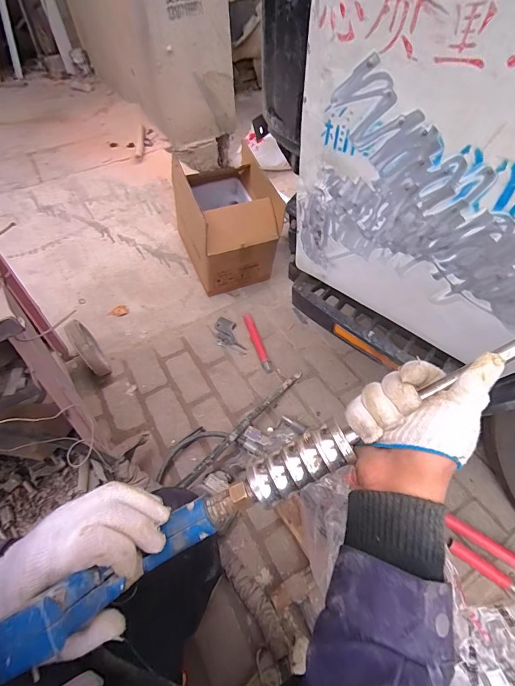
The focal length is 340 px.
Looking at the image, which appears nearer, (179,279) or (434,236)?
(434,236)

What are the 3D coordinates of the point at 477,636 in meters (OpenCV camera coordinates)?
(0.429, 0.571, 0.669)

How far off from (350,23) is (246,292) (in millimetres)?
980

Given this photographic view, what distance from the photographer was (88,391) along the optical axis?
1.063 metres

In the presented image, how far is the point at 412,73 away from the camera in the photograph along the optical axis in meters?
0.328

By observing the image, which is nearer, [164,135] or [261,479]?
[261,479]

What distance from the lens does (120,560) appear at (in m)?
0.283

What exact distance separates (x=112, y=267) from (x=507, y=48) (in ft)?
4.168

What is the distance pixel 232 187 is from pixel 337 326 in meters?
0.903

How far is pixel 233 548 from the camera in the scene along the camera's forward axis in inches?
30.65

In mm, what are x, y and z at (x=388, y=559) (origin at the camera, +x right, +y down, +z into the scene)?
(98, 161, 256)

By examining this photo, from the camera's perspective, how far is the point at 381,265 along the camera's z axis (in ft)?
1.632

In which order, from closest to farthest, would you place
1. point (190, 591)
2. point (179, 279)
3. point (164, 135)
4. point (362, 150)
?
1. point (362, 150)
2. point (190, 591)
3. point (179, 279)
4. point (164, 135)

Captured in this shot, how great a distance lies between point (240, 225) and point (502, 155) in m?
0.839

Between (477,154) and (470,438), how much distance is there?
0.267 m

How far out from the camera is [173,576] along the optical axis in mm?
494

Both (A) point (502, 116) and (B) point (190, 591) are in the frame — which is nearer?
(A) point (502, 116)

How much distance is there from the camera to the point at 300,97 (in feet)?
1.436

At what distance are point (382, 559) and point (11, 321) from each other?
45.6 centimetres

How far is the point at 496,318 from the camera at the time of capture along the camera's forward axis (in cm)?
42.1

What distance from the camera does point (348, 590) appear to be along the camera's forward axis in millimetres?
262

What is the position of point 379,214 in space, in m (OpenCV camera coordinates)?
(0.157, -0.166, 0.445)

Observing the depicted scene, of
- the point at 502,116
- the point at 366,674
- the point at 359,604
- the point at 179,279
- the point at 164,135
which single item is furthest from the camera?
the point at 164,135
